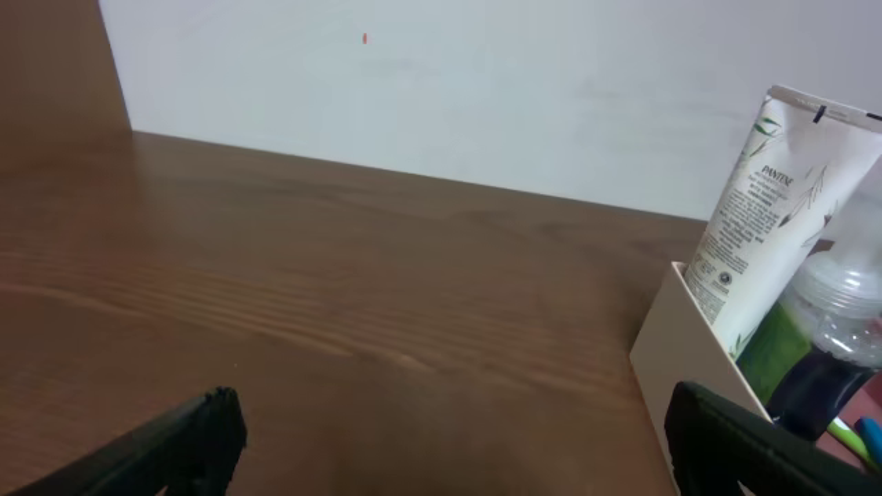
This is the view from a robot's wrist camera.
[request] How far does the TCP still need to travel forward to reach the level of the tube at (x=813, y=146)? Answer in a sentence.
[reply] The approach depth from the fingertips to the tube is about 15.5 cm.
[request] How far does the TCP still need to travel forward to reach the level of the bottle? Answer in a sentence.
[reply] The approach depth from the fingertips to the bottle is about 12.6 cm.
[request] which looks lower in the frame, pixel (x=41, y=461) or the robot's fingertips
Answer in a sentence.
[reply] In the frame, pixel (x=41, y=461) appears lower than the robot's fingertips.
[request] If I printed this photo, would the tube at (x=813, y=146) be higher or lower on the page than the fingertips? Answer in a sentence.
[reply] The tube at (x=813, y=146) is higher in the photo.
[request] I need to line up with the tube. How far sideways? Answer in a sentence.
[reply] For the fingers to line up with the tube, the hand should shift 18.8 cm right.
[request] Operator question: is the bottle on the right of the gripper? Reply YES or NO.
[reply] YES.
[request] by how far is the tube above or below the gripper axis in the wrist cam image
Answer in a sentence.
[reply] Looking through the wrist camera, the vertical separation between the gripper's forward line and the tube is 2.0 cm up.
